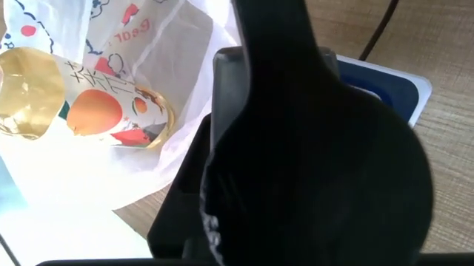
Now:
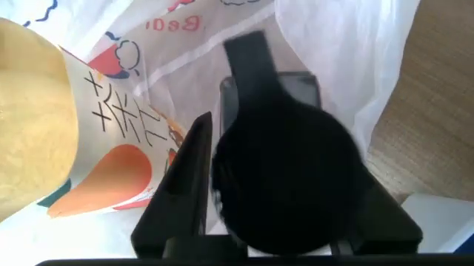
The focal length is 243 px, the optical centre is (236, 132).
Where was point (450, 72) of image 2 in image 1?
out of view
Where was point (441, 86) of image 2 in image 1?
out of view
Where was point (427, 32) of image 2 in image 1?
out of view
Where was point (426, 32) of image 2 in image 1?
out of view
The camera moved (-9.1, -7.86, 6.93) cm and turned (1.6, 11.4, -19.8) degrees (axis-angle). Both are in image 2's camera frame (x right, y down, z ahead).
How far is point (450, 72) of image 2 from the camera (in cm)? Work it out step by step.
In image 1: out of view, so can't triangulate
Depth by eye: about 16.2 cm
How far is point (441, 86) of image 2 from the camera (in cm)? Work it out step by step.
In image 1: out of view, so can't triangulate
Depth by eye: about 16.0 cm
